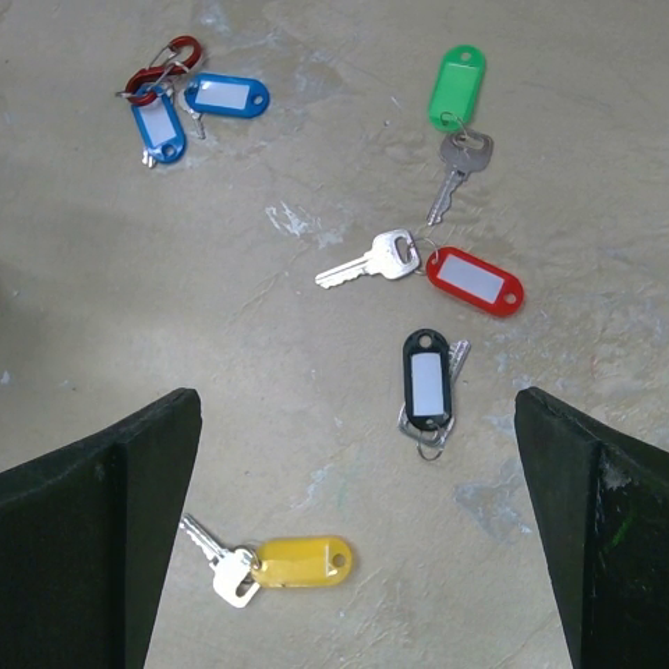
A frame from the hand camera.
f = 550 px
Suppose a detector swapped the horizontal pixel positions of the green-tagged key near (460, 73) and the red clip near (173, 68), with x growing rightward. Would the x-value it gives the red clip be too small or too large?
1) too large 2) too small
1
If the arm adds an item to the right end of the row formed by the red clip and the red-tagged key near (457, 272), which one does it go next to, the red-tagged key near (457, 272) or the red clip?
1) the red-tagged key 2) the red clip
1
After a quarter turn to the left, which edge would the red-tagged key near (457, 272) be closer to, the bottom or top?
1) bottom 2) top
2
